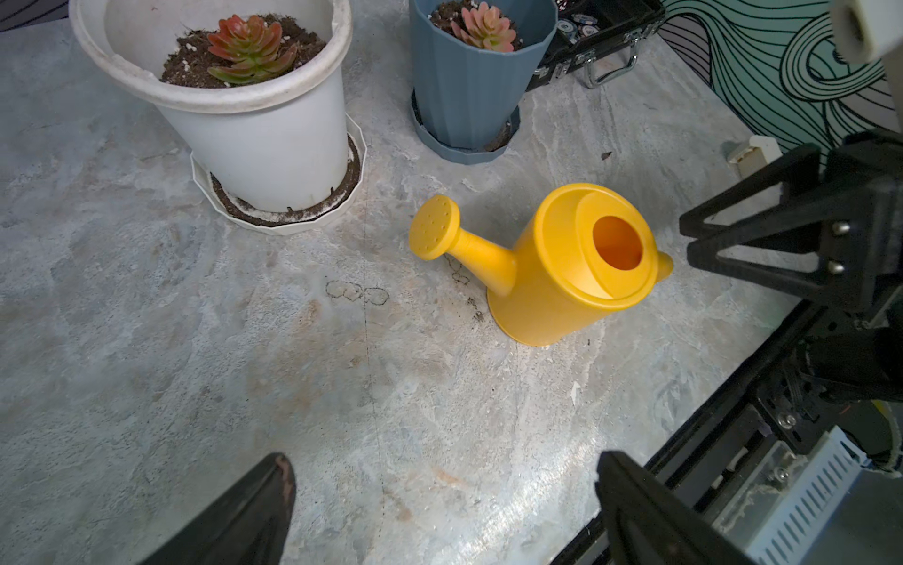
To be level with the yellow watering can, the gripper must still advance 5 inches.
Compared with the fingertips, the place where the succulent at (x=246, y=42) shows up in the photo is higher.
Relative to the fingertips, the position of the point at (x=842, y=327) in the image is higher.
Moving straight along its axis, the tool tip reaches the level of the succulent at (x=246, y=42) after 9 inches.
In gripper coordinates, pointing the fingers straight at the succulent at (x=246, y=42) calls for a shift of 6 inches left and 5 inches up.
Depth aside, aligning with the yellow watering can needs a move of 4 inches right and 0 inches up.
